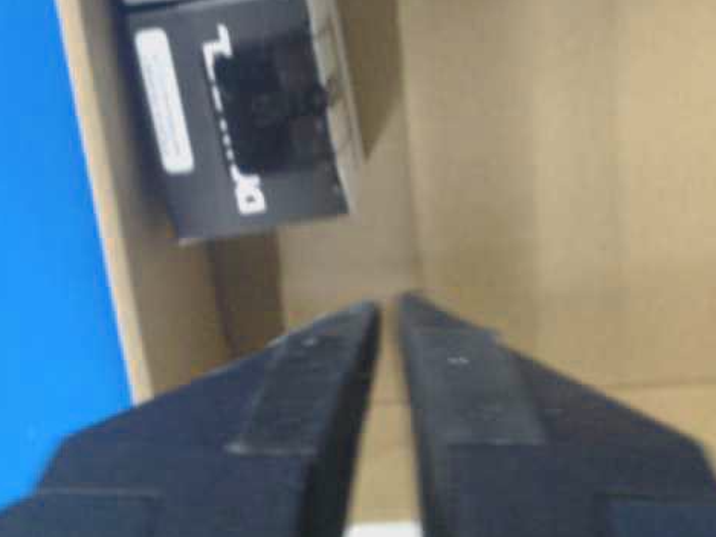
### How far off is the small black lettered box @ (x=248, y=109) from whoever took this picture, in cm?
25.3 cm.

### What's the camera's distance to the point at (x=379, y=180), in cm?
30.8 cm.

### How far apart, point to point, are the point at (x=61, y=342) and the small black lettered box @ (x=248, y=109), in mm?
126 mm.

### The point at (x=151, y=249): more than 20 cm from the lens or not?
Yes.

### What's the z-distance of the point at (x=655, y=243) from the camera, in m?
0.305 m.

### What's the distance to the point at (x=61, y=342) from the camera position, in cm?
33.4 cm.

